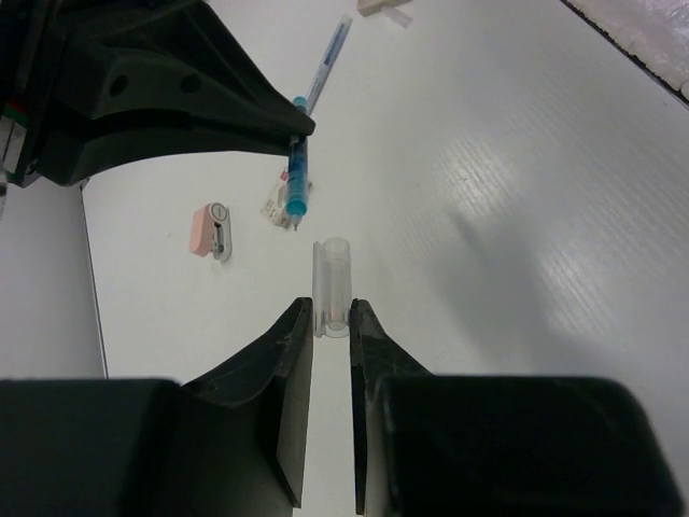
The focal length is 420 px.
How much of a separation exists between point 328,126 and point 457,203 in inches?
6.49

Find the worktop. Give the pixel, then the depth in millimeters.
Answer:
(517,215), 294 millimeters

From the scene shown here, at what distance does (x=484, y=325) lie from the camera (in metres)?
0.297

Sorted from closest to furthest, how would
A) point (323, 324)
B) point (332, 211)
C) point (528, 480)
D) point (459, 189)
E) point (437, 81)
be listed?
point (528, 480) < point (323, 324) < point (459, 189) < point (437, 81) < point (332, 211)

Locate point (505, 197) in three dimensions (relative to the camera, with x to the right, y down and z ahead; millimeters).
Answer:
(113, -48, 301)

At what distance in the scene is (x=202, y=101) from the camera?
0.536 feet

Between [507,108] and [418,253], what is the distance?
4.99 inches

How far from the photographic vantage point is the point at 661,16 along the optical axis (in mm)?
256

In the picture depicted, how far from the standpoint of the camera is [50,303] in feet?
2.232

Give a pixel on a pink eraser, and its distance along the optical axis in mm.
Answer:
(199,231), 459 mm

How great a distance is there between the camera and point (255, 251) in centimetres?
45.5

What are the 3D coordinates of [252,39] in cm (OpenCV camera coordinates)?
(-11.8, -27.8, 51.6)

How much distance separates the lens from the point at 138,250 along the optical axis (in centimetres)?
61.1

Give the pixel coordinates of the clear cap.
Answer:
[331, 282]

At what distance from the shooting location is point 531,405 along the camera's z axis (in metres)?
0.033

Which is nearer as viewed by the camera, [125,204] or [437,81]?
[437,81]

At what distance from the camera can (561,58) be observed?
29.2 centimetres

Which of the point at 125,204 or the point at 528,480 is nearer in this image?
the point at 528,480

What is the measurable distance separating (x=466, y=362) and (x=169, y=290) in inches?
15.84

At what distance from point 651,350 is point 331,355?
23.5 centimetres
